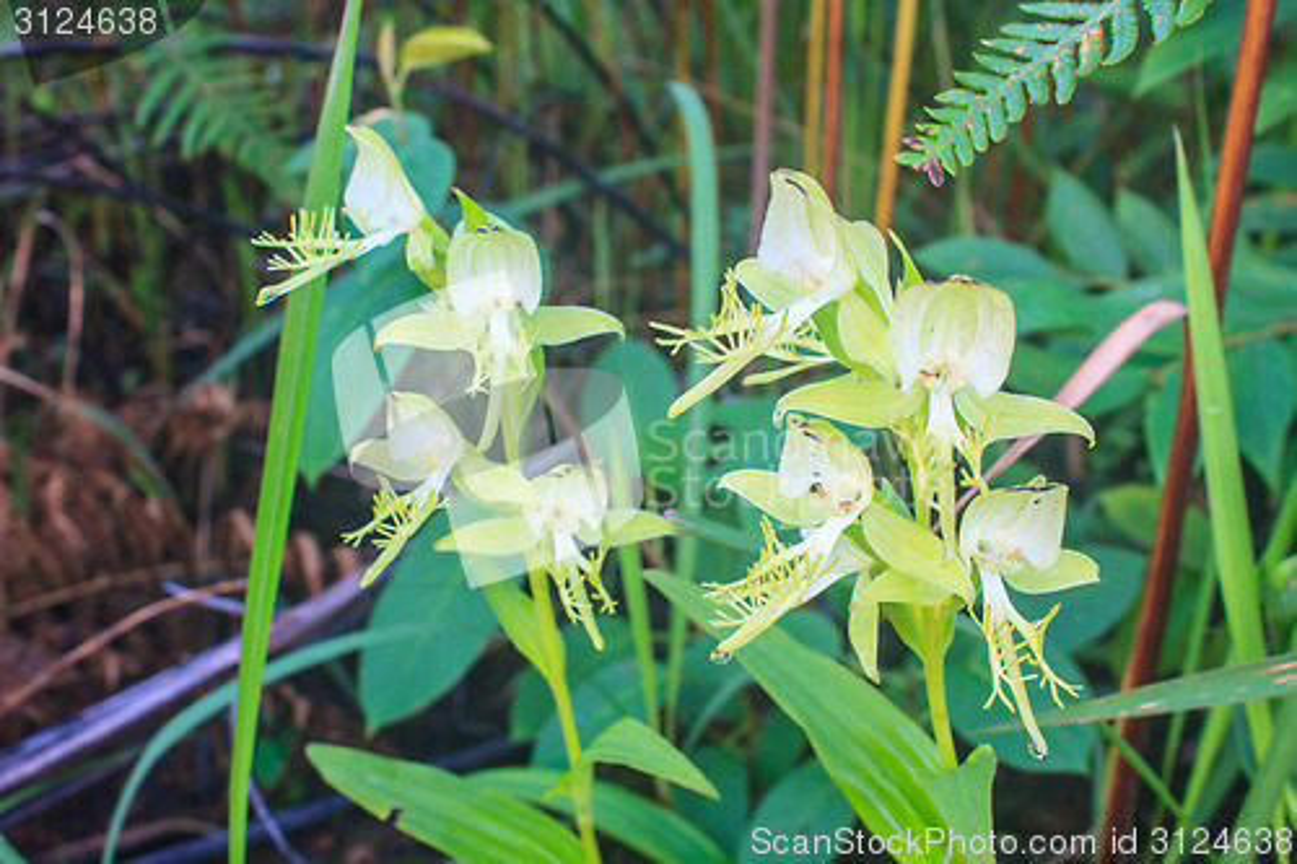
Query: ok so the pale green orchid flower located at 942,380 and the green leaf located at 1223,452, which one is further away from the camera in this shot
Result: green leaf
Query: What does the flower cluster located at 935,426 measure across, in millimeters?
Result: 53
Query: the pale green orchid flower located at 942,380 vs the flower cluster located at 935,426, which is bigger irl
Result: flower cluster
